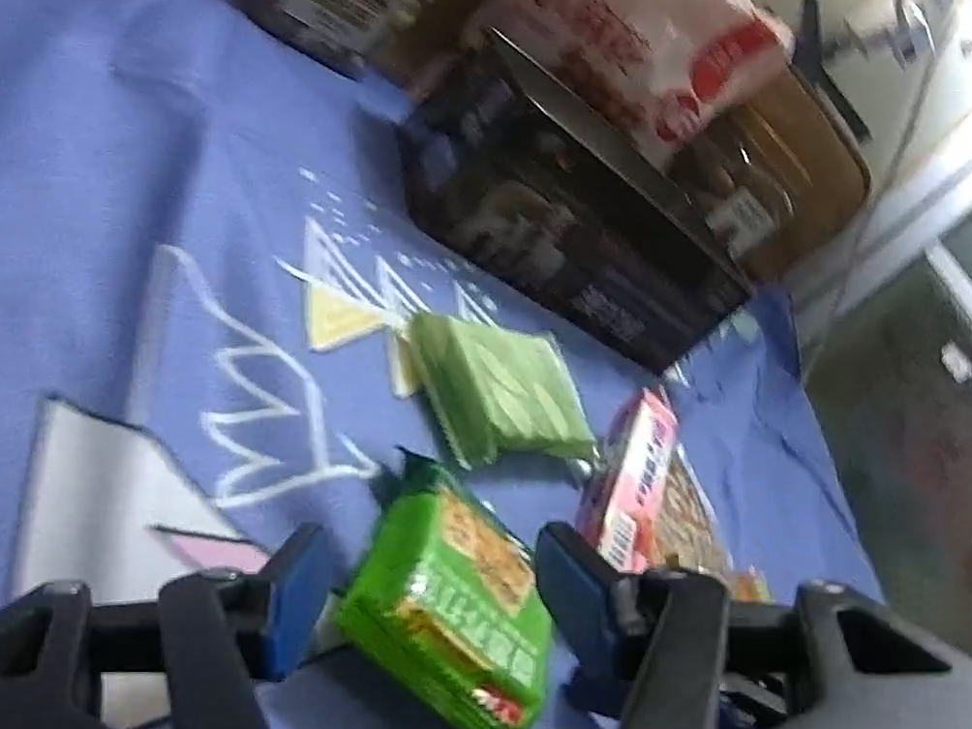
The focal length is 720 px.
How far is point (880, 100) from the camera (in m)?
0.644
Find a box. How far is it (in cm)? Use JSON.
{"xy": [520, 176], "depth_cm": 33.9}
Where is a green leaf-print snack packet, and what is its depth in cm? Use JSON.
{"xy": [499, 385], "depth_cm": 26.6}
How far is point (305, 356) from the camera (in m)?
0.232
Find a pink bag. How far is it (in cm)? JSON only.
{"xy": [617, 6], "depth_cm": 45.9}
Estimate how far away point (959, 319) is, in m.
0.657
